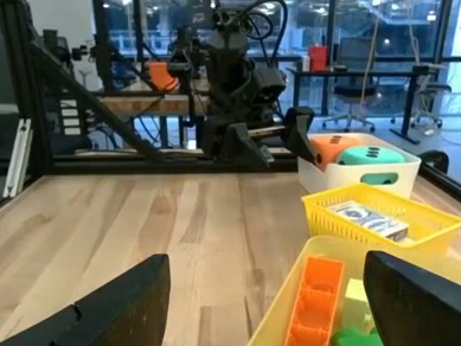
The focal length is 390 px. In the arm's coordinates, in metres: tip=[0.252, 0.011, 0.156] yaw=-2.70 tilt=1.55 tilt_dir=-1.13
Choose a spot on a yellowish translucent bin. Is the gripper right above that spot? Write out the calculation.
Yellowish translucent bin: pixel (433, 241)
Spot straight below the gripper: below the image
Error right in the image ≈ 0.181 m
Error up in the image ≈ 0.257 m
Image right, in the arm's axes = (cos(yaw), sin(yaw)) = (cos(-2.70), sin(-2.70)) = (-0.904, -0.427)
Image up, in the arm's axes = (-sin(yaw), cos(yaw)) = (0.427, -0.904)
Move = error right × image right + error up × image up = 0.181 × (-0.904, -0.427) + 0.257 × (0.427, -0.904) = (-0.054, -0.310) m
New position = tip + move = (0.252, 0.011) + (-0.054, -0.310) = (0.198, -0.299) m
Length of the move = √((-0.054)² + (-0.310)²) = 0.315 m
Lined up (within 0.02 m)? 0.315 ≥ 0.02, so no
